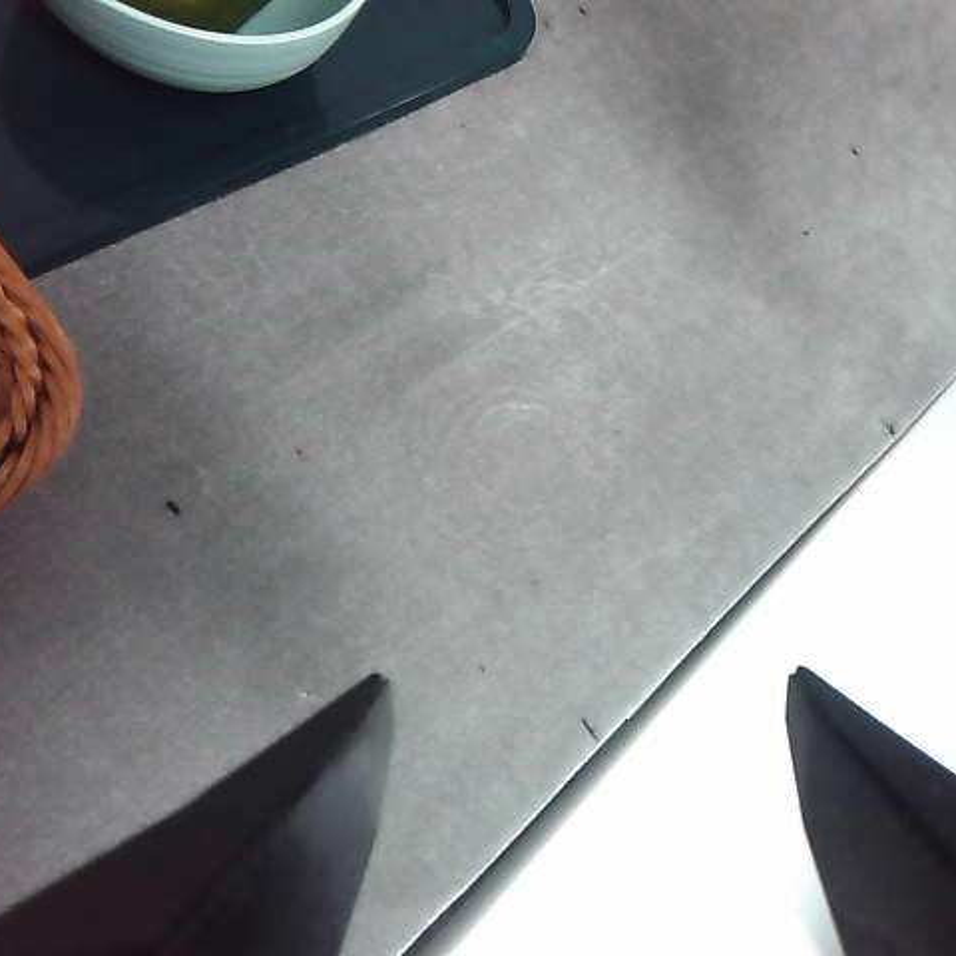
the wicker basket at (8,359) horizontal offset from tool tip - Left by 14.3 centimeters
the bowl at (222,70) vert. offset from the tool axis, wrist cam - Up by 9.2 centimeters
the bowl along-axis distance ahead of gripper - 22.3 centimeters
the wicker basket offset from the jaw tips along pointing direction - 11.2 centimeters
the bowl side relative to gripper (left/right) - Left
